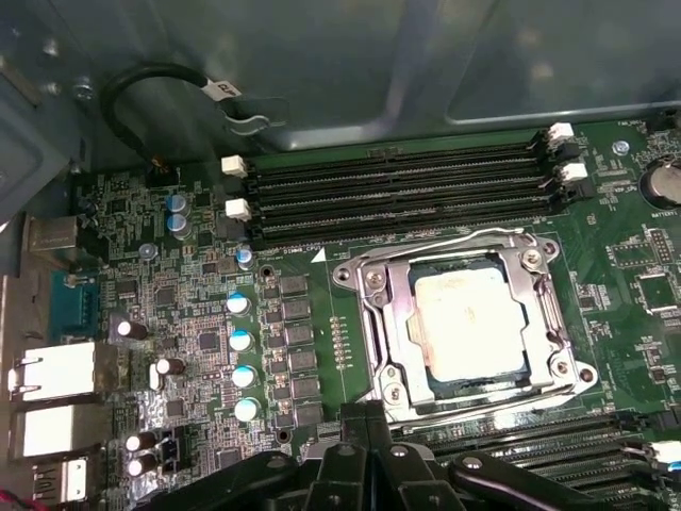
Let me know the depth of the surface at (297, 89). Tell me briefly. The depth of the surface at (297, 89) is 16.6 cm.
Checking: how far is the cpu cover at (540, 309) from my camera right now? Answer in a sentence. The estimated depth of the cpu cover at (540, 309) from the camera is 17.6 cm.
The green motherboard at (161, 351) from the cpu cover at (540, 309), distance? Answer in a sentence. The green motherboard at (161, 351) and the cpu cover at (540, 309) are 15.7 cm apart.
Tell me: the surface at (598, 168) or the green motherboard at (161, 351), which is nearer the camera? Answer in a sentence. When the surface at (598, 168) and the green motherboard at (161, 351) are compared by distance to the camera, the closer is the green motherboard at (161, 351).
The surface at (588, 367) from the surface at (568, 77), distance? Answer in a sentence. The vector from the surface at (588, 367) to the surface at (568, 77) has a length of 12.3 cm.
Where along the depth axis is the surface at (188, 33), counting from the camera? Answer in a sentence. Seen from the camera, the surface at (188, 33) lies at a depth of 13.2 cm.
